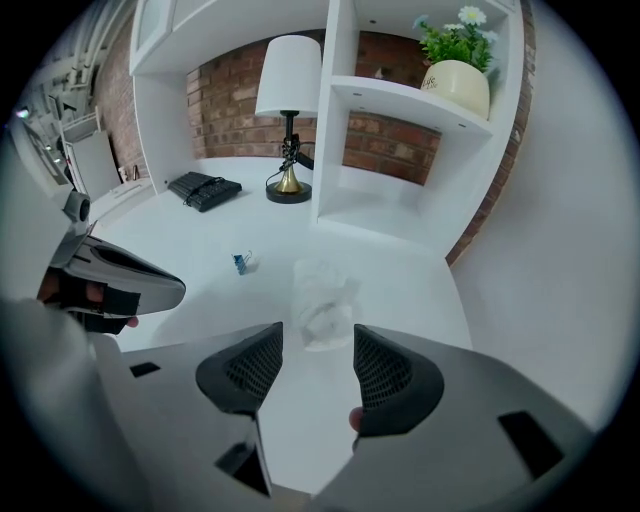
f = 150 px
| the spot at x=411, y=196 distance to camera | 41.4 cm |
| farther one between the spot at x=350, y=315 and the spot at x=249, y=122 | The spot at x=249, y=122 |
| nearest pick (the spot at x=241, y=154, the spot at x=214, y=272) | The spot at x=214, y=272 |
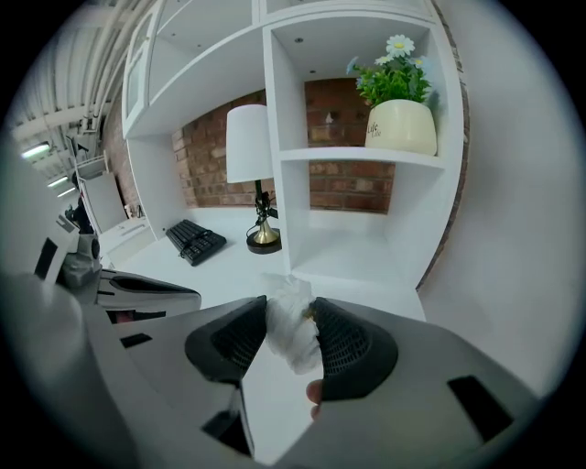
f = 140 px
| the spot at x=243, y=267 distance to camera | 35.1 cm |
| farther one between the spot at x=333, y=222 and the spot at x=378, y=138 | The spot at x=333, y=222 |
| nearest pick (the spot at x=395, y=257, the spot at x=175, y=164) | The spot at x=395, y=257 |
